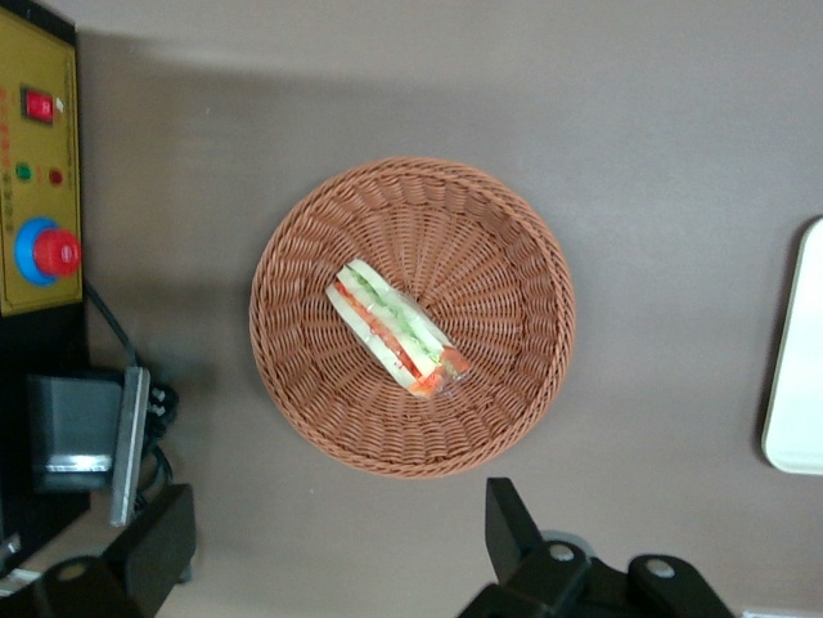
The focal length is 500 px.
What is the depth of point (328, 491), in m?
0.536
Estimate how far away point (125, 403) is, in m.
0.445
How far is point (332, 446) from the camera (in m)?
0.470
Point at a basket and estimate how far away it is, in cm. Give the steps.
Pixel: (515, 277)
Edges: (250, 318), (574, 318)
Span in pixels = 574 − 250 = 324 px
Actual span ≈ 29.1 cm
Distance from the camera = focal length × actual span ÷ span in pixels = 500 × 29.1 ÷ 324 = 44.9 cm
